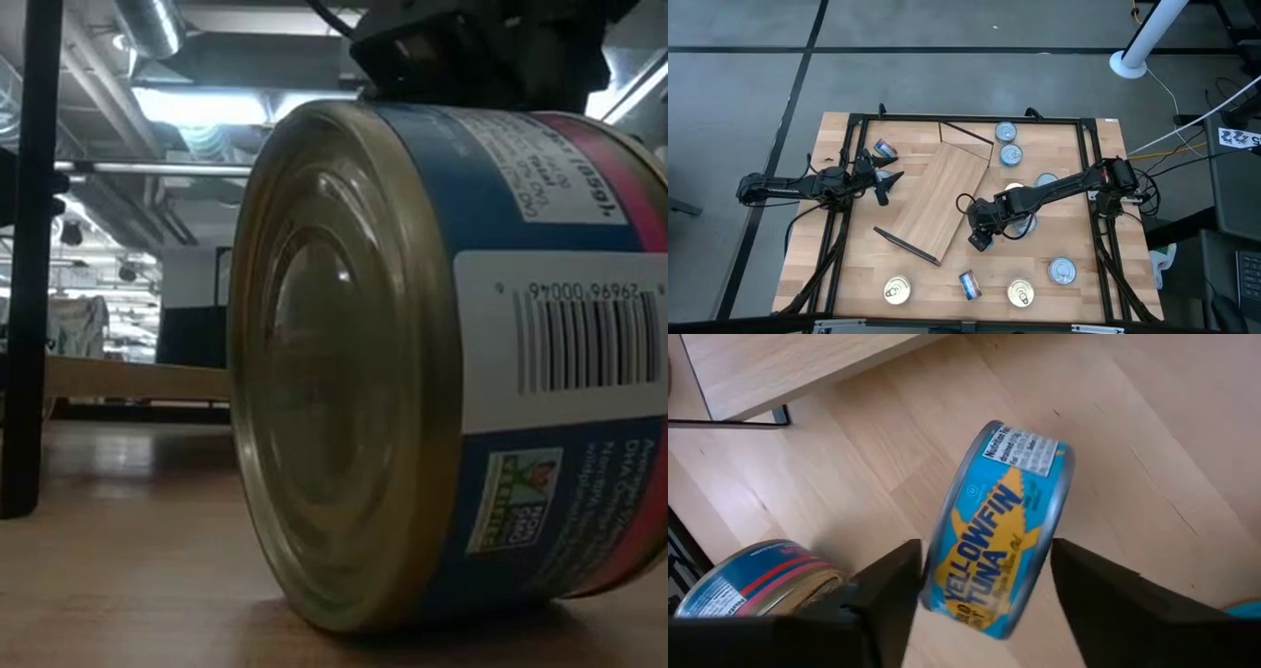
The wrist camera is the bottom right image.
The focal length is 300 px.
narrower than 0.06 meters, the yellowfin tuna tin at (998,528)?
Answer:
Yes.
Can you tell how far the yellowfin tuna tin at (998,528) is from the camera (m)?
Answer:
0.089
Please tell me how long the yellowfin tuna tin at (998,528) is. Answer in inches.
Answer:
2.7
